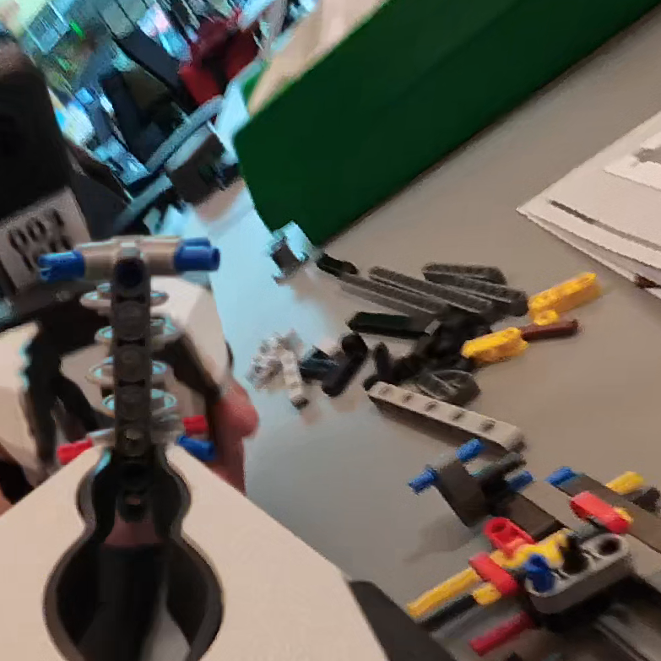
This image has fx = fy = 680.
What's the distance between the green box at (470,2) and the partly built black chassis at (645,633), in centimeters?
Around 40.1 centimeters, point to point.

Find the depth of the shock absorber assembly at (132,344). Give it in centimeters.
Looks like 13.0 centimeters.

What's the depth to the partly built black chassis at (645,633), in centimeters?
Its depth is about 17.3 centimeters.

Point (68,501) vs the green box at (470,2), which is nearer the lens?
Point (68,501) is closer to the camera.

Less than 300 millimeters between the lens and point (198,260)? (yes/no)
Yes.

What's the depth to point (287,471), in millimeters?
Approximately 323 millimeters.

